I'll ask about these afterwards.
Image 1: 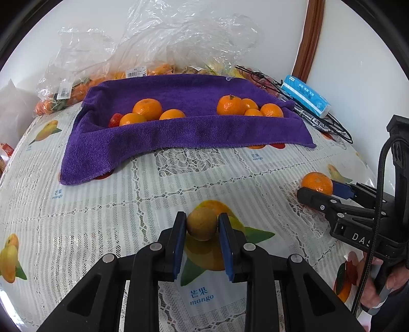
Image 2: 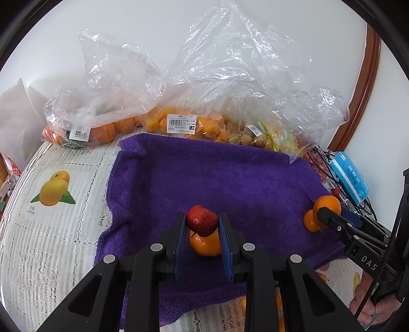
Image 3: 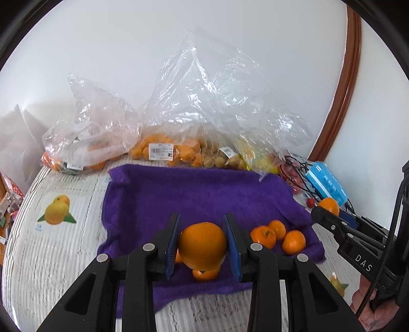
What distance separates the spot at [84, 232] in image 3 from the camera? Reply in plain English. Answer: Looking through the camera, the spot at [84, 232] in image 3 is about 0.177 metres away.
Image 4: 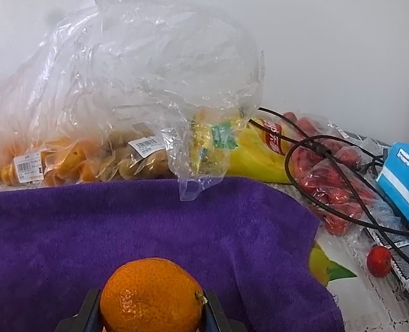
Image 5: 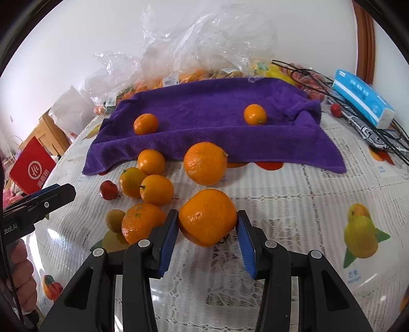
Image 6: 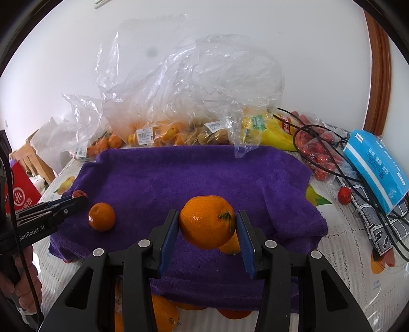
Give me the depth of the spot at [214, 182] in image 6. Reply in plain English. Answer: The spot at [214, 182] in image 6 is at a depth of 0.235 metres.
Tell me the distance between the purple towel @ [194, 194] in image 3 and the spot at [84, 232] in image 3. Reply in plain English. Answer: The spot at [84, 232] in image 3 lies at a distance from the purple towel @ [194, 194] in image 3 of about 0.204 metres.
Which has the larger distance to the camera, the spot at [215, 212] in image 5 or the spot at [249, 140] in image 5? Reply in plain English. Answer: In terms of distance to the camera, between the spot at [215, 212] in image 5 and the spot at [249, 140] in image 5 the larger belongs to the spot at [249, 140] in image 5.
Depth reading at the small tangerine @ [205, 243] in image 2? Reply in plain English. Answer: From where the picture was taken, the small tangerine @ [205, 243] in image 2 is about 0.132 metres away.
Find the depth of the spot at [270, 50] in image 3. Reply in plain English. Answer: The scene depth at the spot at [270, 50] in image 3 is 0.308 metres.
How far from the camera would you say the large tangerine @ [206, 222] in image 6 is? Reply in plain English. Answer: As far as I can tell, the large tangerine @ [206, 222] in image 6 is 0.093 metres from the camera.
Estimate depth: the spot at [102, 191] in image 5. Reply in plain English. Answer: As far as I can tell, the spot at [102, 191] in image 5 is 0.160 metres from the camera.
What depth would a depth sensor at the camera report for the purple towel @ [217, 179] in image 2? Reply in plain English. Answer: The distance from the camera to the purple towel @ [217, 179] in image 2 is 0.235 metres.
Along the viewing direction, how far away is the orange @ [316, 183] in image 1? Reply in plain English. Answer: The distance between the camera and the orange @ [316, 183] in image 1 comes out to 0.142 metres.
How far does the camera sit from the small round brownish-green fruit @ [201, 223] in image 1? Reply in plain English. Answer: The z-distance from the camera to the small round brownish-green fruit @ [201, 223] in image 1 is 0.106 metres.
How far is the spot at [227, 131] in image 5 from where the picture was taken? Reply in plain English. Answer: The distance from the camera to the spot at [227, 131] in image 5 is 0.164 metres.
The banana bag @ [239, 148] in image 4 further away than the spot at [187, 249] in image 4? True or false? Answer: true
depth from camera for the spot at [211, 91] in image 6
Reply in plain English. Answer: Measured from the camera, the spot at [211, 91] in image 6 is 0.216 metres away.
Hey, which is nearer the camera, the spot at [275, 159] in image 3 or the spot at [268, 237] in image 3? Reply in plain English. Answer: Between the spot at [275, 159] in image 3 and the spot at [268, 237] in image 3, the one that comes first in depth is the spot at [268, 237] in image 3.
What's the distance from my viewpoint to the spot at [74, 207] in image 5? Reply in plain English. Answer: From the lens, the spot at [74, 207] in image 5 is about 0.174 metres away.
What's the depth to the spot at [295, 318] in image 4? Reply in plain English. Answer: Along the camera's viewing axis, the spot at [295, 318] in image 4 is 0.126 metres out.
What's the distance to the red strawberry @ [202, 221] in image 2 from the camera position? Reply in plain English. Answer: The camera sees the red strawberry @ [202, 221] in image 2 at a depth of 0.109 metres.
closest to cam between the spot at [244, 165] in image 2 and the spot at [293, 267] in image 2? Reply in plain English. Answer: Looking at the spot at [244, 165] in image 2 and the spot at [293, 267] in image 2, what sits nearer the lens is the spot at [293, 267] in image 2.
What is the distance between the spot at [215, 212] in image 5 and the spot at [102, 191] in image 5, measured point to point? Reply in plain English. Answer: A straight line from the spot at [215, 212] in image 5 to the spot at [102, 191] in image 5 would be 0.149 metres long.
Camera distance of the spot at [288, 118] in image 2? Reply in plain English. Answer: Seen from the camera, the spot at [288, 118] in image 2 lies at a depth of 0.233 metres.
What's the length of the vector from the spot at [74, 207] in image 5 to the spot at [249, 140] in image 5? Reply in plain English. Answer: The spot at [74, 207] in image 5 and the spot at [249, 140] in image 5 sit about 0.265 metres from each other.
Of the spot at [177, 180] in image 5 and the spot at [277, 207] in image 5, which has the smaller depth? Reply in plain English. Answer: Between the spot at [177, 180] in image 5 and the spot at [277, 207] in image 5, the one closer to the camera is the spot at [277, 207] in image 5.
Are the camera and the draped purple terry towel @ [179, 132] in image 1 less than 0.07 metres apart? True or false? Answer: false
